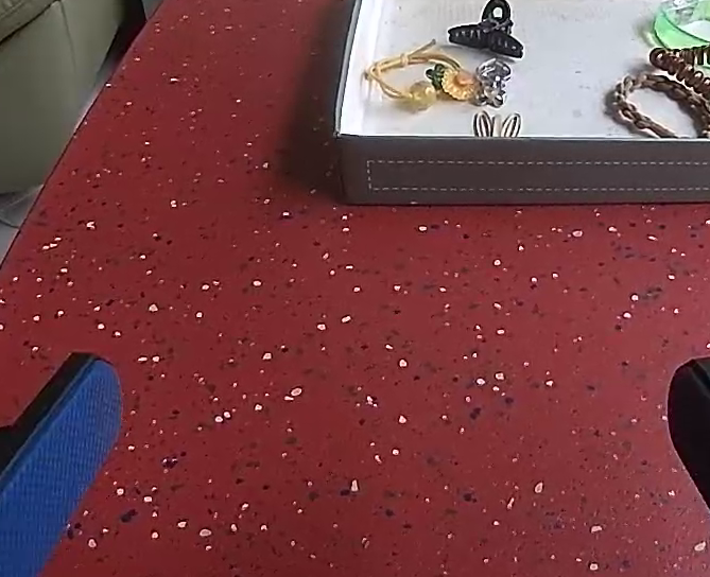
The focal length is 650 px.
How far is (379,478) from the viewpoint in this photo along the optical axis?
20.1 cm

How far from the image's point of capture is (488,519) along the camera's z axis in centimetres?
18.8

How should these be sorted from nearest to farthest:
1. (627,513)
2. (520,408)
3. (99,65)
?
1. (627,513)
2. (520,408)
3. (99,65)

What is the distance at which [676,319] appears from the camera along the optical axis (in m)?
0.223

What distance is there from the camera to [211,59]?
37.8 cm

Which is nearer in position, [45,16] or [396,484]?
[396,484]

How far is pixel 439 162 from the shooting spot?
0.833ft

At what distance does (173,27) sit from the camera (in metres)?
0.411

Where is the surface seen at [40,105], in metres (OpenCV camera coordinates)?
(-0.484, -0.260, 0.890)

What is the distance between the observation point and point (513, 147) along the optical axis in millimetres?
244

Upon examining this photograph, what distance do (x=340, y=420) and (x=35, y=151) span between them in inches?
36.34

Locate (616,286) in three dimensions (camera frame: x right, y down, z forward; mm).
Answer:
(99, 2, 237)

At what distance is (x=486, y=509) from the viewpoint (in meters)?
0.190

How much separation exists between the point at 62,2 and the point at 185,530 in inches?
34.53

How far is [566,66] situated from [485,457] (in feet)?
0.744

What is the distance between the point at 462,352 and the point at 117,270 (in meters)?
0.149

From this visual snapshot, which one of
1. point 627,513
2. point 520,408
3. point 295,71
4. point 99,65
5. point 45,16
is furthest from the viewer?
point 99,65

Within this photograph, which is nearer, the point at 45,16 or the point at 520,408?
the point at 520,408

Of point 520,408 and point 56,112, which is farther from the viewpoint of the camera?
point 56,112

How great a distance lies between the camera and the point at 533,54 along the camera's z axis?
13.28 inches

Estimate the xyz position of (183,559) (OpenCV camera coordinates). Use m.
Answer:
(-0.053, 0.086, 0.188)

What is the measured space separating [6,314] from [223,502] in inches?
5.31

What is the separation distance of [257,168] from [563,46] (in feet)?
0.616
